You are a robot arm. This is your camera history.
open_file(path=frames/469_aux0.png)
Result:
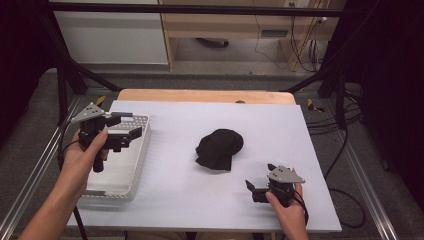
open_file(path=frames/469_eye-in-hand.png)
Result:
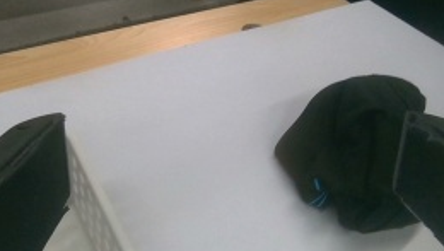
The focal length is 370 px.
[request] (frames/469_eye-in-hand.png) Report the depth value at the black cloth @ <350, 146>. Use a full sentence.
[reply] Judging by eye, the black cloth @ <350, 146> is 12.6 inches from the camera.
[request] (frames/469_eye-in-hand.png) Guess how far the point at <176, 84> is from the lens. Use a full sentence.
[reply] The depth of the point at <176, 84> is 17.1 inches.
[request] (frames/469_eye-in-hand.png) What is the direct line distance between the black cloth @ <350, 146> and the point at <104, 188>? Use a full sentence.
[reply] The 3D distance between the black cloth @ <350, 146> and the point at <104, 188> comes to 8.4 inches.
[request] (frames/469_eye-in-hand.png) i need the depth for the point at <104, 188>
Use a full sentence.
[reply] The camera depth at the point at <104, 188> is 12.7 inches.
